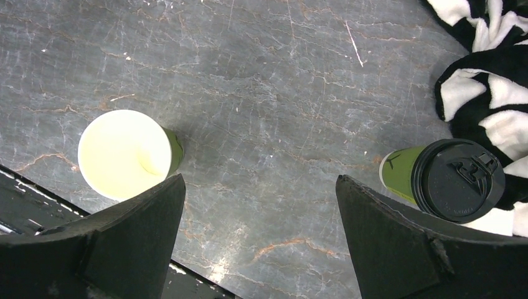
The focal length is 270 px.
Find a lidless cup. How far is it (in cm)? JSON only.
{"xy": [124, 152], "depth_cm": 30.0}
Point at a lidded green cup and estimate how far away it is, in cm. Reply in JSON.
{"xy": [445, 179], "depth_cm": 26.7}
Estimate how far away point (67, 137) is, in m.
0.361
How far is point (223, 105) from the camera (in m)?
0.371
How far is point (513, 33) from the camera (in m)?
0.341
